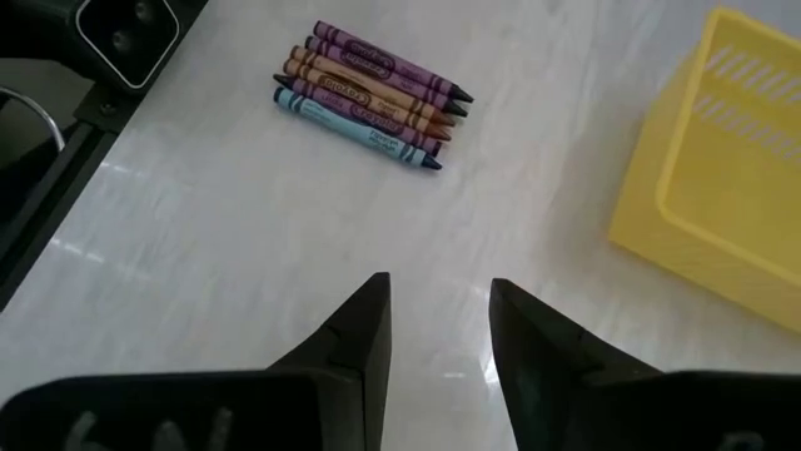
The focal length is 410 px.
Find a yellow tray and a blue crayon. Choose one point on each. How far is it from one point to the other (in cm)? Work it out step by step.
Yellow tray: at (707, 213), depth ≈ 21.5 cm
Blue crayon: at (298, 104), depth ≈ 20.1 cm
Difference across the image ≈ 22.2 cm
Depth difference = 21.5 − 20.1 = 1.4 cm
Straight-line distance = √(difference across the image² + depth difference²) = √(22.2² + 1.4²) = 22.2 cm
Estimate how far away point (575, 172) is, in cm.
21.8
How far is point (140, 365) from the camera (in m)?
0.167
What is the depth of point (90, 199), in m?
0.184
